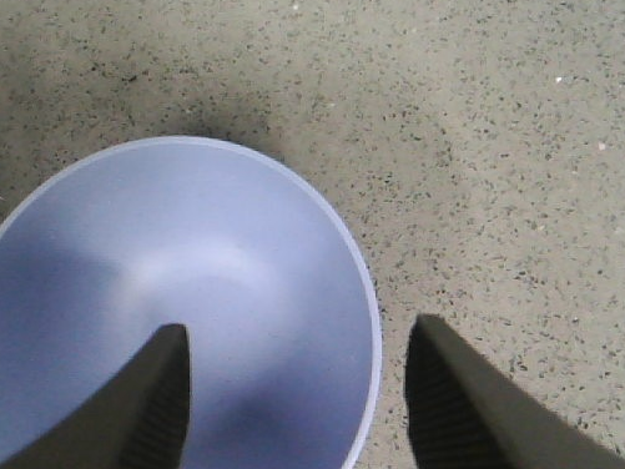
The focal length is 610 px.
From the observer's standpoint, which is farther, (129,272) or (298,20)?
(298,20)

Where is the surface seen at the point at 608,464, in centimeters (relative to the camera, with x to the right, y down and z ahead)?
(3.3, 2.6, 7.1)

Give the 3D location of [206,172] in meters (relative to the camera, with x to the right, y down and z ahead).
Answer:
(-0.043, -0.025, 0.248)

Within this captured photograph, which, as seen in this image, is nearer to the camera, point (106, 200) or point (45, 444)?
point (45, 444)

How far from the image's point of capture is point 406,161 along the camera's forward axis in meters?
0.296

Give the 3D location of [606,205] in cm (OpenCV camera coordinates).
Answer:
(13.5, -1.4, 28.5)

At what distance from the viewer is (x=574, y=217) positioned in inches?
11.20

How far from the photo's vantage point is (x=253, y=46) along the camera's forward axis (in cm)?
31.8

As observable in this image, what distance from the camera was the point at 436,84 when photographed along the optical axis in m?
0.304

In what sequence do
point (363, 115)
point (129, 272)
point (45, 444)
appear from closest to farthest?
point (45, 444) < point (129, 272) < point (363, 115)

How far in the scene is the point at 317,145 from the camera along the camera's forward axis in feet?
0.988

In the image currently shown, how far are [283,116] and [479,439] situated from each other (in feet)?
0.798

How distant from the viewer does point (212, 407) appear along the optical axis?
0.881 ft

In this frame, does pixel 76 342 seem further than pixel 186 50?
No

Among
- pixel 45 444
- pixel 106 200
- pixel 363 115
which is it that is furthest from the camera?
pixel 363 115

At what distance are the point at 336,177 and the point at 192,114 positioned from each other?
82 millimetres

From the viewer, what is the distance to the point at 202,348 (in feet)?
0.908

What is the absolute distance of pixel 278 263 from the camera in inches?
10.91

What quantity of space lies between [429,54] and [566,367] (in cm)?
16.1

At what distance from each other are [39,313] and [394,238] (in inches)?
6.15

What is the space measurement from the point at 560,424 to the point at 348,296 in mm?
159

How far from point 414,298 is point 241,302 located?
7.9 centimetres

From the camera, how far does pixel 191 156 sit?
23.6 cm
